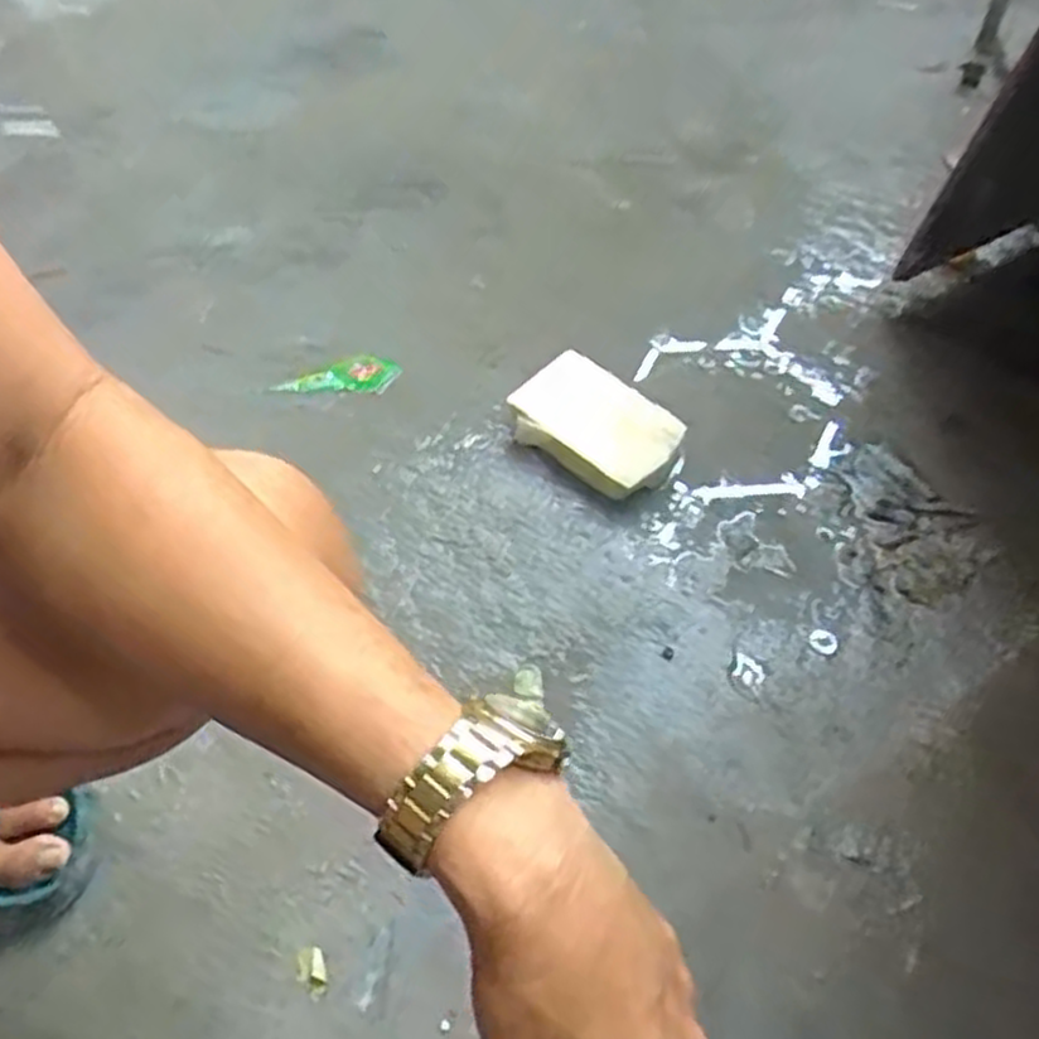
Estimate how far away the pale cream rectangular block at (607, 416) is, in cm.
80.7
